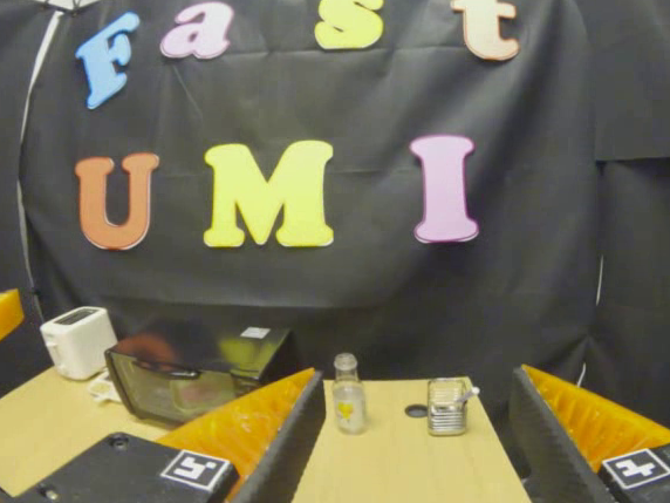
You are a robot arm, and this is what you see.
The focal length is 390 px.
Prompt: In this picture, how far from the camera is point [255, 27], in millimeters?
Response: It's roughly 925 mm from the lens.

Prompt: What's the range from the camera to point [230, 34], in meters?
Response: Around 0.924 m.

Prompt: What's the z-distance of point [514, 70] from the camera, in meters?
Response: Somewhere near 0.818 m.

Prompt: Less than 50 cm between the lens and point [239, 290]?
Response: No

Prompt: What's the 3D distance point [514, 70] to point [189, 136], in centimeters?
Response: Somewhere around 92.7 cm.

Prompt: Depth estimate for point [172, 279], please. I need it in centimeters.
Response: Approximately 101.2 cm.

